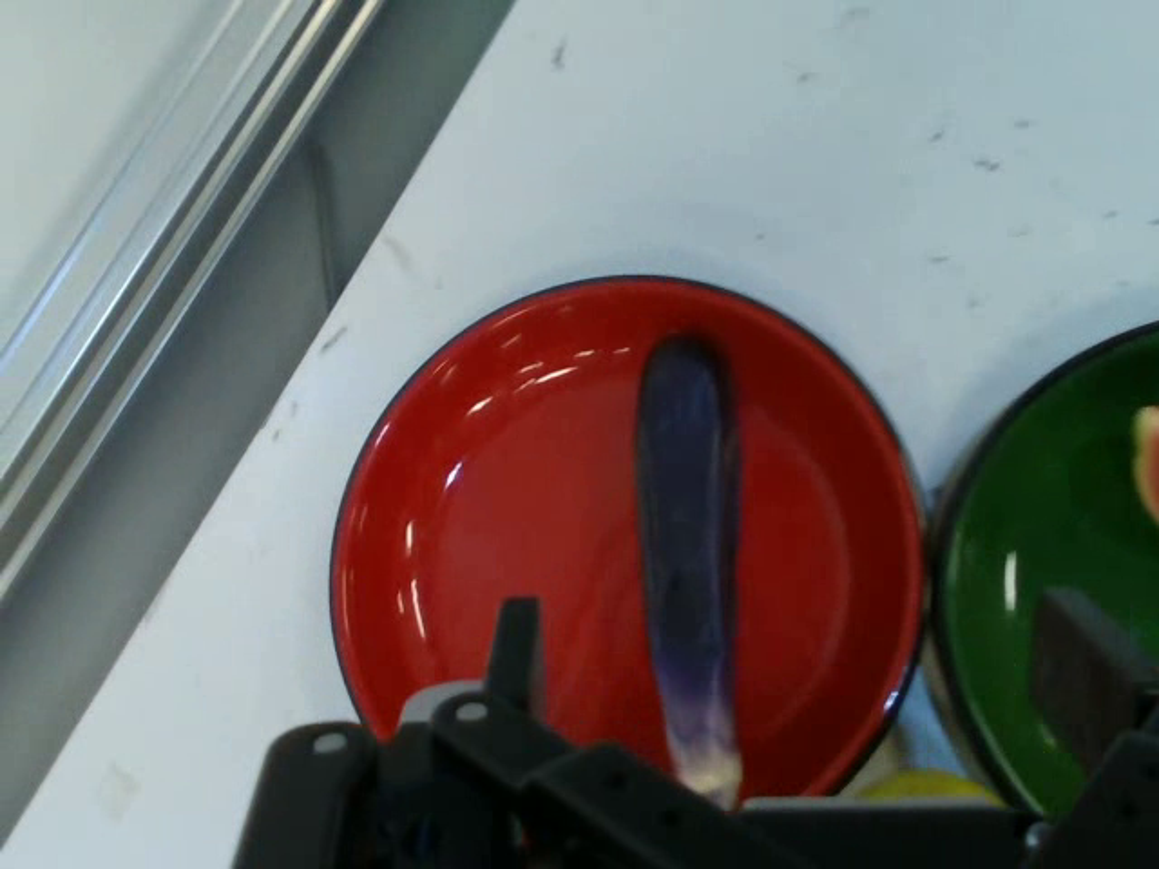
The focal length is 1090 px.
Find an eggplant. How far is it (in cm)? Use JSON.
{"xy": [689, 509], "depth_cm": 43.2}
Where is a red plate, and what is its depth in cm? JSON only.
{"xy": [488, 509], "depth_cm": 49.1}
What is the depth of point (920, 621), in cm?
40.4
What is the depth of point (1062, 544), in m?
0.423
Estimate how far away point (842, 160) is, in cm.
50.1
